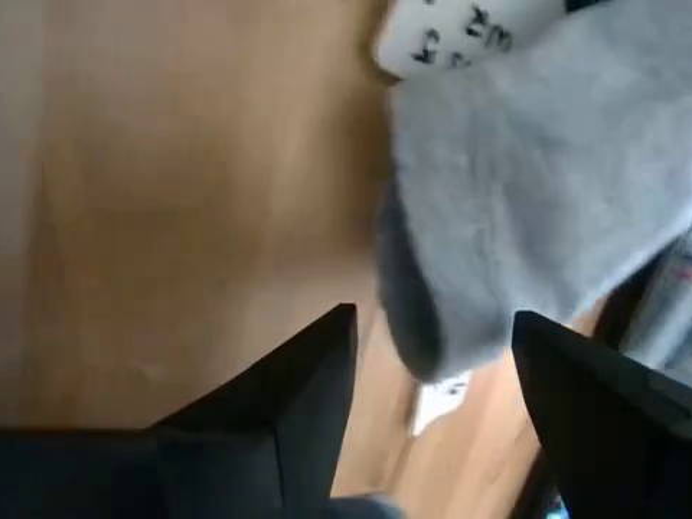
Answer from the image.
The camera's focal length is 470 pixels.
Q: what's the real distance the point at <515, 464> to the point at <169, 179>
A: About 26.6 cm.
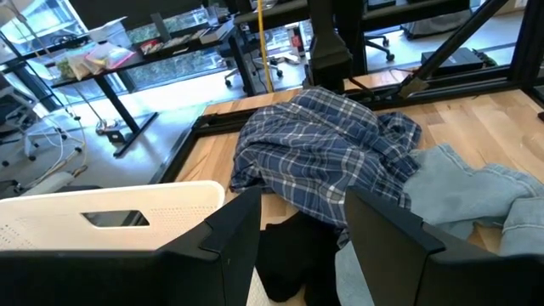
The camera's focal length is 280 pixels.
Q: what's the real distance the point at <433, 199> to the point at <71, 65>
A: About 265.8 cm.
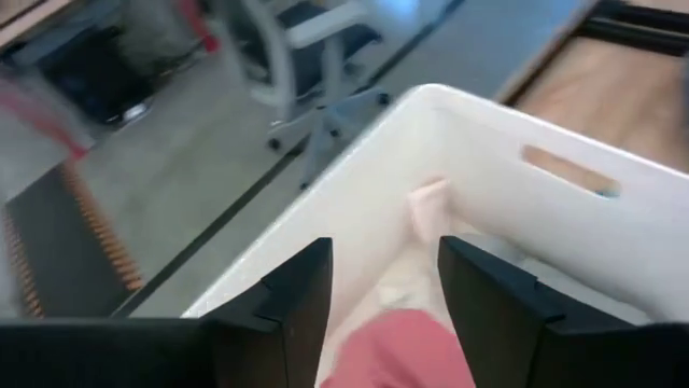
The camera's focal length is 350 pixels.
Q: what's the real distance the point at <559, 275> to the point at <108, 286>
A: About 192.1 cm.
